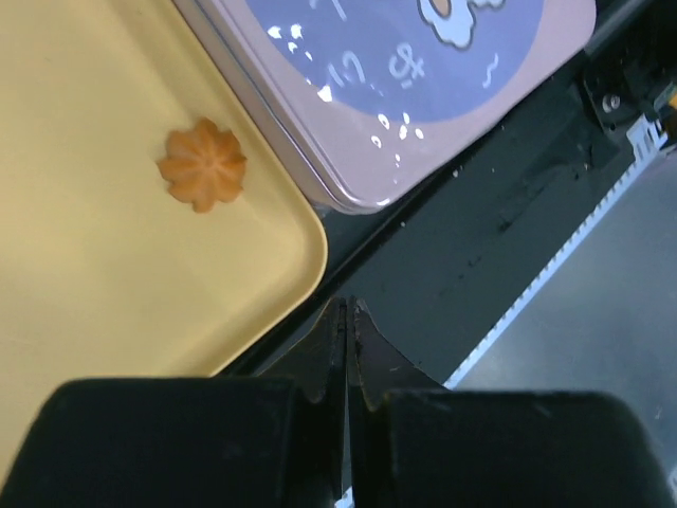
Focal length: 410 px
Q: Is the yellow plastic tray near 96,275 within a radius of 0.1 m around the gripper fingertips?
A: no
